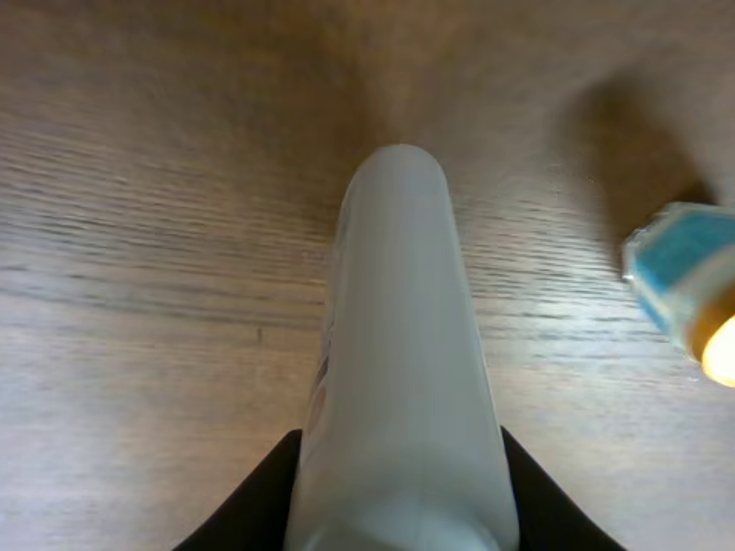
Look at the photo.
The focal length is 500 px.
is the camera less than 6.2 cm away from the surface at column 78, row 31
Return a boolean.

False

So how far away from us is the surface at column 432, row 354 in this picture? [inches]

3.1 in

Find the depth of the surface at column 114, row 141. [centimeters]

14.3 cm

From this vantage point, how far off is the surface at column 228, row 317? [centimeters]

18.1 cm

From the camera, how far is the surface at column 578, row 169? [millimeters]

157 mm

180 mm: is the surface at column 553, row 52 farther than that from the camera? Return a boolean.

False

